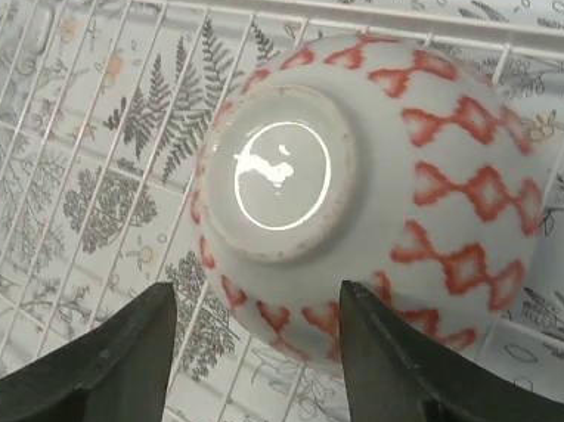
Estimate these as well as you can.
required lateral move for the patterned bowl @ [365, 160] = right
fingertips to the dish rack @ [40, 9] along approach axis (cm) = 28.9
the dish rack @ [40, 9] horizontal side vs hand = left
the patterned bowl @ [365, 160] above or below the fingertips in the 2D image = above
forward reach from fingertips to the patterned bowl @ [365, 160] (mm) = 20
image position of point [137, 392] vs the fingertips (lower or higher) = lower
